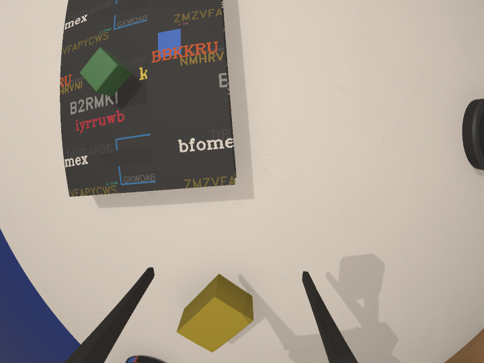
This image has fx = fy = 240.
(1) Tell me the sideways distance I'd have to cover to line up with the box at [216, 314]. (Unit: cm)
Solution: 1.5 cm to the left.
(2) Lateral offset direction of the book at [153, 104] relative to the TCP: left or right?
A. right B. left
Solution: B. left
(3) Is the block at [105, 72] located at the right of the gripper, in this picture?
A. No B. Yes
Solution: A. No
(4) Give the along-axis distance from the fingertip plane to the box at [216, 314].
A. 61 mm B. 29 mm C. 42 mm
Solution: A. 61 mm
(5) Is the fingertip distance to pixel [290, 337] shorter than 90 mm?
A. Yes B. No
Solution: B. No
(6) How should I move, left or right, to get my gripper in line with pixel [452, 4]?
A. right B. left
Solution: A. right
